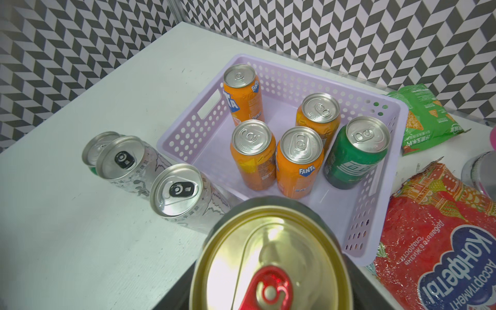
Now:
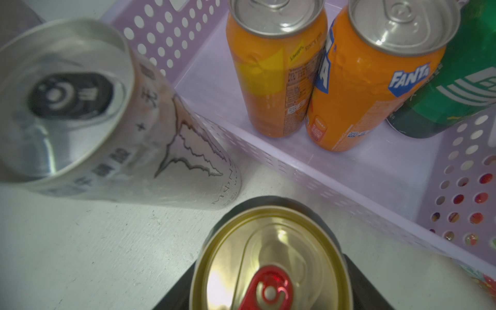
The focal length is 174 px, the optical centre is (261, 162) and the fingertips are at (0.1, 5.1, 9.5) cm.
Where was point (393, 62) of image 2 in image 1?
[298, 165]
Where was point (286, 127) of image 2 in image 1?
[263, 185]
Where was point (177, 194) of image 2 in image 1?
[206, 223]
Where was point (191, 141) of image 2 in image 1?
[214, 200]
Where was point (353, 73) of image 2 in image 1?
[285, 168]
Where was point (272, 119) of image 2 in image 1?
[255, 181]
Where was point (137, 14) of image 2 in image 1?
[182, 127]
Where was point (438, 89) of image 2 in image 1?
[337, 167]
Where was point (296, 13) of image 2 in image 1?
[259, 144]
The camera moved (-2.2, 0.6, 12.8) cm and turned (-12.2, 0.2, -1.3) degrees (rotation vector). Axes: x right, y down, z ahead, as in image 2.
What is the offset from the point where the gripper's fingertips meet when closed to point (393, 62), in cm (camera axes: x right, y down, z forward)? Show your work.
Same point in image 1: (298, 165)
Lens distortion: small
Corrected for the turn = (298, 165) rotated by (12.2, -0.2, 1.3) degrees = (298, 128)
Disparity in x = 298 - 393 = -95 px
Pixels from centre = 298 - 261 = 37 px
Depth = (focal length · move right - pixels from centre · move ahead) / disparity = (174 · (-2.2) - 37 · 12.8) / (-95) = (-382.8 - 473.6) / (-95) = -856.4 / (-95) = 9.0 cm
Right of the camera ≈ 6.8 cm
Down from the camera ≈ -4.9 cm
From the fingertips = (right, down, depth) - fingertips = (6.8, -4.9, 9.0) - (0.1, 5.1, 9.5) = (6.7, -10.0, -0.5) cm
Is that point where the fingertips would close? no
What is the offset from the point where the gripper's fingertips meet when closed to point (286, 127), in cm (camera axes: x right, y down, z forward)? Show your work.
Same point in image 1: (263, 185)
Lens distortion: small
Corrected for the turn = (263, 185) rotated by (12.2, -0.2, 1.3) degrees = (262, 148)
Disparity in x = 262 - 286 = -24 px
Pixels from centre = 262 - 261 = 1 px
Depth = (focal length · move right - pixels from centre · move ahead) / disparity = (174 · (-2.2) - 1 · 12.8) / (-24) = (-382.8 - 12.8) / (-24) = -395.6 / (-24) = 16.5 cm
Right of the camera ≈ 2.3 cm
Down from the camera ≈ -3.1 cm
From the fingertips = (right, down, depth) - fingertips = (2.3, -3.1, 16.5) - (0.1, 5.1, 9.5) = (2.2, -8.2, 7.0) cm
Is that point where the fingertips would close? no
